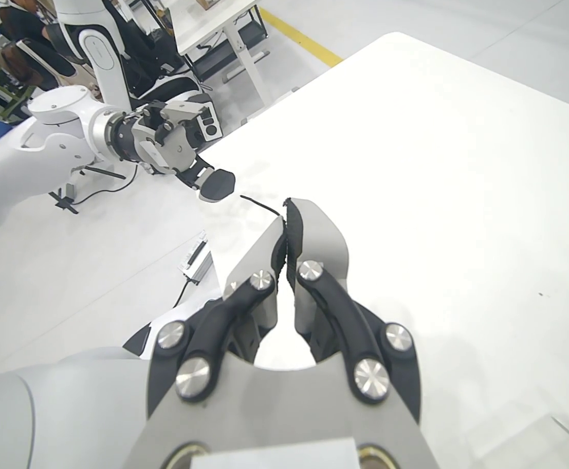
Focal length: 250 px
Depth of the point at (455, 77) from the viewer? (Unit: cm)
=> 38.3cm
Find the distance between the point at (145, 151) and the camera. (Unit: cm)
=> 29.8cm
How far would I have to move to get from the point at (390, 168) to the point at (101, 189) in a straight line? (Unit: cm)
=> 246.9cm
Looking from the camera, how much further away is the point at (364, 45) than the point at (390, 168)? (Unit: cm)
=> 107.5cm
